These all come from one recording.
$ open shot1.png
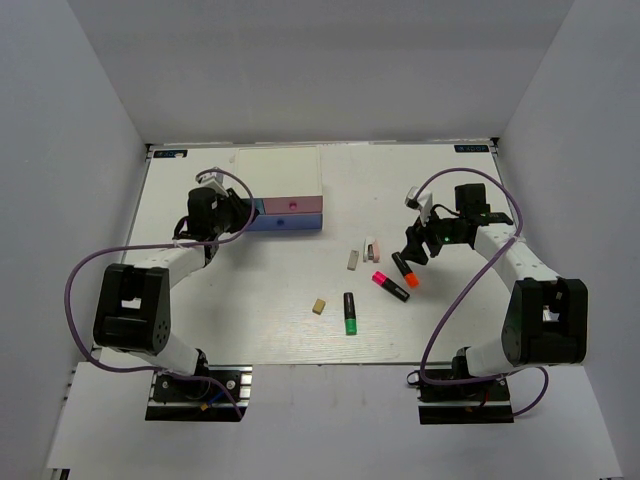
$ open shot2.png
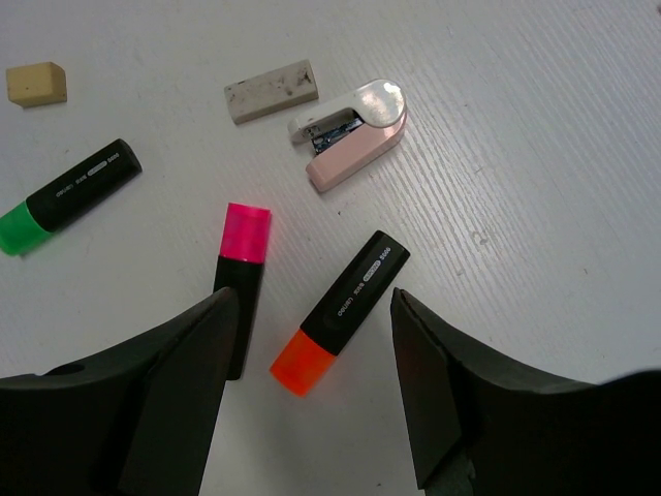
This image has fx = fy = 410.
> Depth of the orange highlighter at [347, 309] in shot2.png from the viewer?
22.8 cm
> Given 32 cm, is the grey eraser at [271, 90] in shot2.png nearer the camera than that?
yep
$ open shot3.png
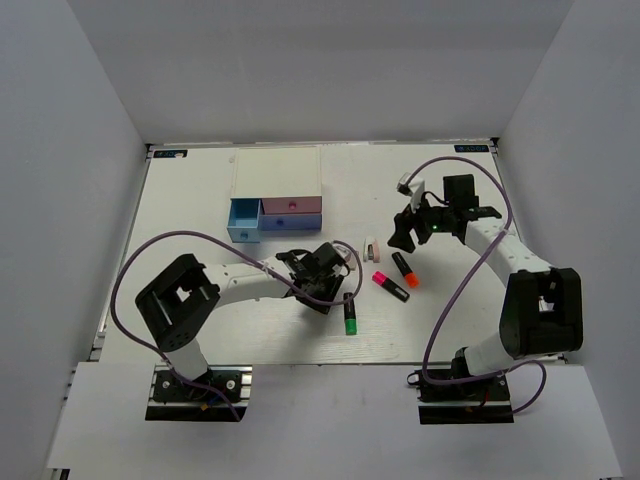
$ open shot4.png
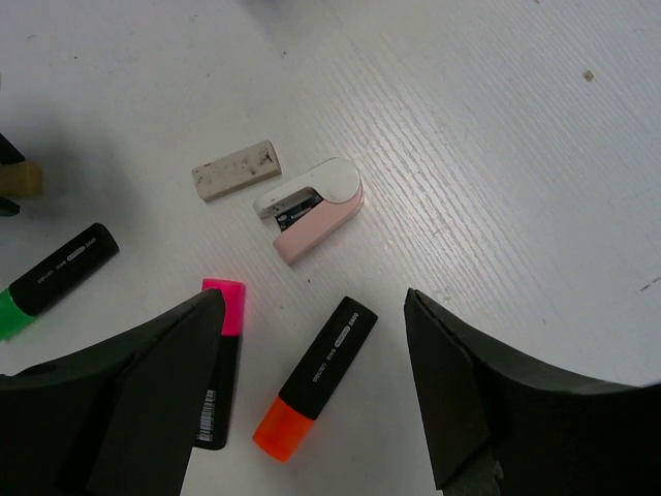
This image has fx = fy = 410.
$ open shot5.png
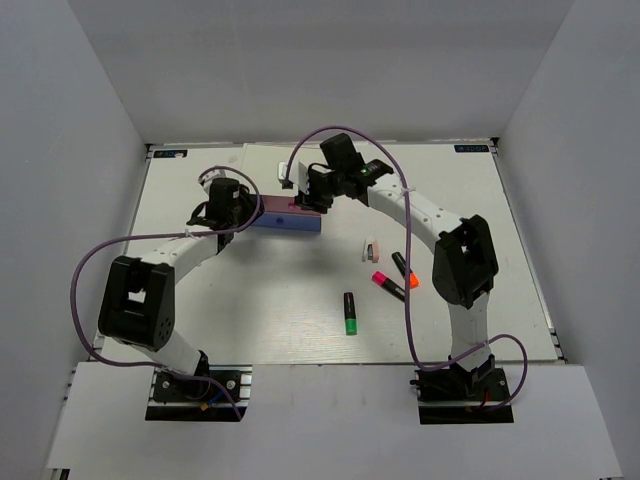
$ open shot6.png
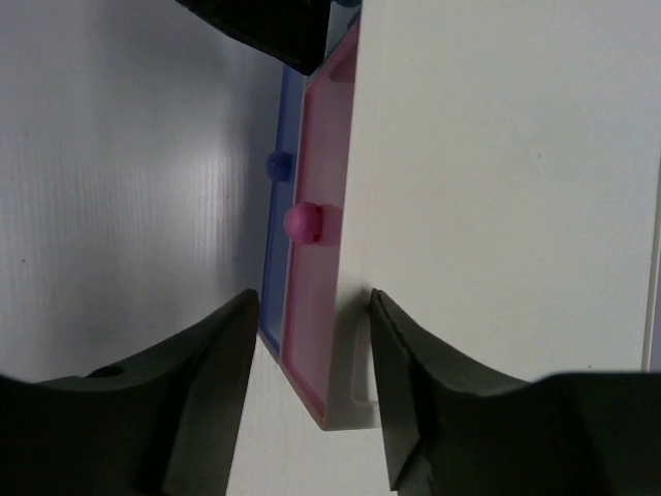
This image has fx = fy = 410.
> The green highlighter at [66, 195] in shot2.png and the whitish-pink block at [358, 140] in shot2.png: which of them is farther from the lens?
the green highlighter
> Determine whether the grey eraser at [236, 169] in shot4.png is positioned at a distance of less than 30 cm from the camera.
yep
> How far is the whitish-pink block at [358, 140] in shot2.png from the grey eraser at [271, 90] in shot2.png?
6.4 cm
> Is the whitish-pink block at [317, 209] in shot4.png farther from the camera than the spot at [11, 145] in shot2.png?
nope
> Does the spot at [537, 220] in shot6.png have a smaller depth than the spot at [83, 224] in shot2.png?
yep
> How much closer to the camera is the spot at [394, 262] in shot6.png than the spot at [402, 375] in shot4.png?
9.7 cm
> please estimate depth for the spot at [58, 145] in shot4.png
28.2 cm
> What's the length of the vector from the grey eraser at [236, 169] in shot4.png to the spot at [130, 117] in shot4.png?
9.1 cm
